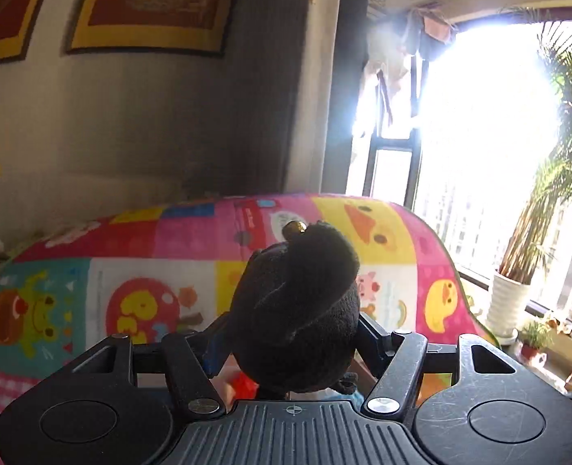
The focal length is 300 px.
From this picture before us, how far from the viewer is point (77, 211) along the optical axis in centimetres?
84.4

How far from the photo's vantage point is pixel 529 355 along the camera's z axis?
1.244m

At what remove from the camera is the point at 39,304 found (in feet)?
1.086

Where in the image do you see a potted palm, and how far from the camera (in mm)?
[508,301], 1333 mm

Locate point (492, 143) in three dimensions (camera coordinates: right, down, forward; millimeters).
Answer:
(1544, -687, 1839)

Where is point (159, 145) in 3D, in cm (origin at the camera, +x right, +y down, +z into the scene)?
(-51.4, -35.6, 112.6)

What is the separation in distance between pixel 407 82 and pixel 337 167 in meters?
1.878

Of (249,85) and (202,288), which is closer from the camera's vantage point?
(202,288)

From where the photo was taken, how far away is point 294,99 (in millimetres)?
686

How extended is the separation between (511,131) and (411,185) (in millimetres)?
1066

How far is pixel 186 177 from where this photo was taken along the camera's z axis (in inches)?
47.16

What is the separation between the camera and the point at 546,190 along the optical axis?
1210mm

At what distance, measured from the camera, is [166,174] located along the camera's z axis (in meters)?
1.165

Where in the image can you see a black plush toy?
[296, 301]

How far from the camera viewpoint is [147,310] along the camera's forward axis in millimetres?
396

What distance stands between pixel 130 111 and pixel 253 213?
34.91 inches

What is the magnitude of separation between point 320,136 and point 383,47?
182.6cm

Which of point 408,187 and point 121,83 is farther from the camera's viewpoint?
point 408,187
